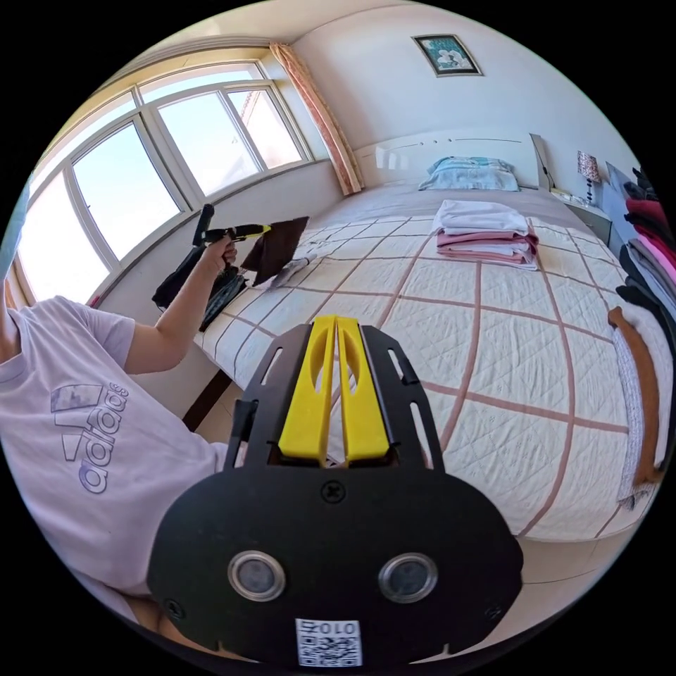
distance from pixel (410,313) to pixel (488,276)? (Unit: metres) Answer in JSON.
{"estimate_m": 0.237}

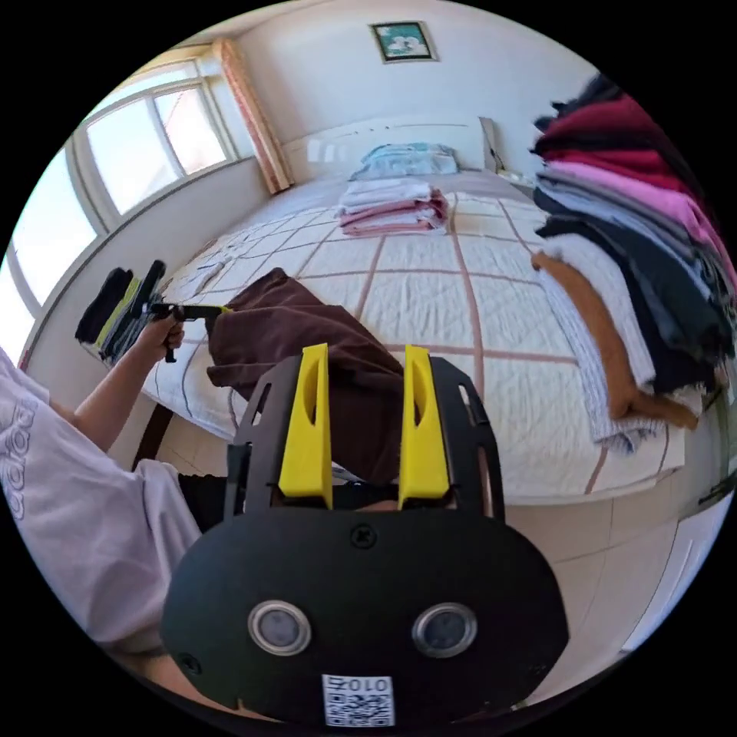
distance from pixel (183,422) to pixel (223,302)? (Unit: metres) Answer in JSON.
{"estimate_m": 1.106}

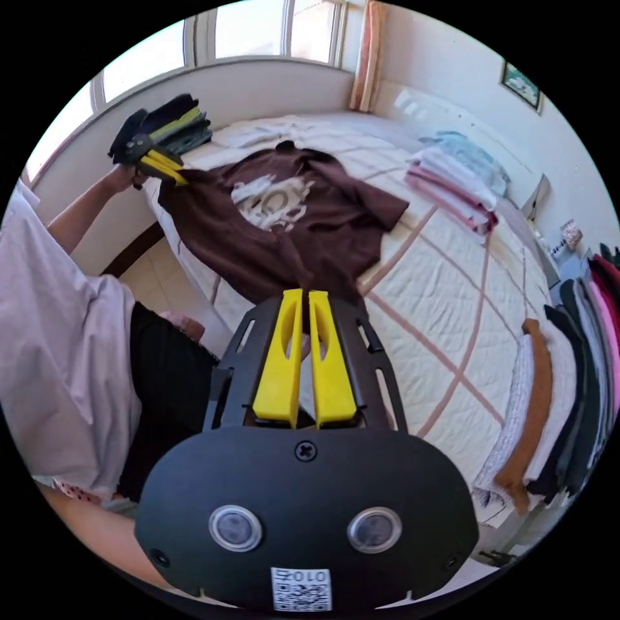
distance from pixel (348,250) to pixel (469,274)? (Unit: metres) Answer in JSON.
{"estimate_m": 0.270}

